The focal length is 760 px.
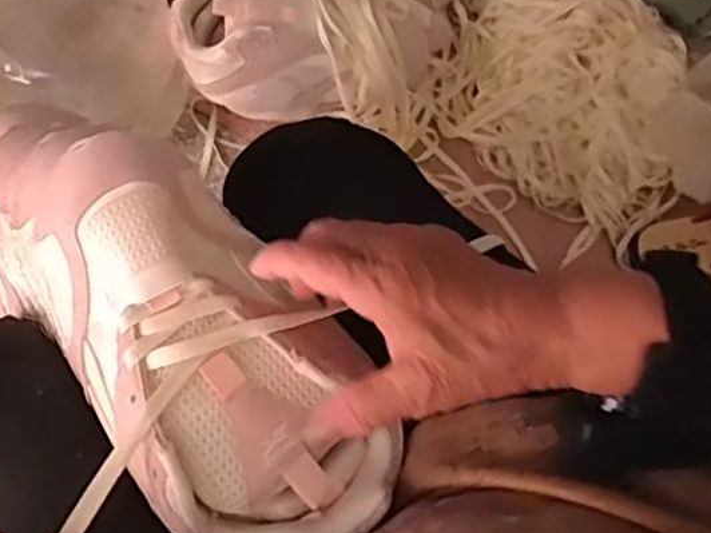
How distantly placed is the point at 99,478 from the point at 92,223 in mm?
119

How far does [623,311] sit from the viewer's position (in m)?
0.31

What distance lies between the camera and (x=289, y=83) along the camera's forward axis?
0.76 m

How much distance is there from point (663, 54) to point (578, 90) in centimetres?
10.4

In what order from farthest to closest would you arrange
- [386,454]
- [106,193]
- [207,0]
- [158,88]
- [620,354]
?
1. [158,88]
2. [207,0]
3. [386,454]
4. [106,193]
5. [620,354]

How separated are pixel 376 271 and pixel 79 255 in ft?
0.52

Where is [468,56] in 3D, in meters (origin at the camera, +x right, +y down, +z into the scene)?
(0.130, -0.247, 0.898)

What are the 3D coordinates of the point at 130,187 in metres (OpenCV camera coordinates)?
(-0.109, -0.038, 0.358)

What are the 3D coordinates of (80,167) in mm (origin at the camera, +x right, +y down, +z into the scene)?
(-138, -50, 366)

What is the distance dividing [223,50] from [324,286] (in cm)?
44.6

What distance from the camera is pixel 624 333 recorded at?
0.31m

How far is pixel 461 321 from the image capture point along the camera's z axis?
32.1 cm

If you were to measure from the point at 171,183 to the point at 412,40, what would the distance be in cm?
47.1

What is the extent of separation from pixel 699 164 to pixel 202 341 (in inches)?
25.02

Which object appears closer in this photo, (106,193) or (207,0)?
(106,193)

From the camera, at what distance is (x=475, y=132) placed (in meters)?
0.90

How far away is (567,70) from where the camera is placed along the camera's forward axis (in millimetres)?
837

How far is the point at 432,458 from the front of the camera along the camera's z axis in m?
0.39

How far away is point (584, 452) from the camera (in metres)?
0.37

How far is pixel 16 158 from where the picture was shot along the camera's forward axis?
40.1 cm

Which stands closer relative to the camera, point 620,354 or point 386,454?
point 620,354

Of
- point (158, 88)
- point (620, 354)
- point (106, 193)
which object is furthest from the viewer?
point (158, 88)

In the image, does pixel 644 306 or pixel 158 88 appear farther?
pixel 158 88
